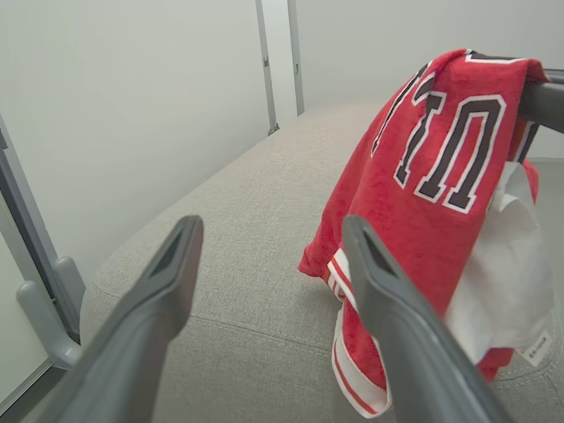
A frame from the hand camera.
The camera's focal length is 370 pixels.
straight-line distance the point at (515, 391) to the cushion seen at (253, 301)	23cm
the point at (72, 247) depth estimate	73cm
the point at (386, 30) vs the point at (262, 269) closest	the point at (262, 269)
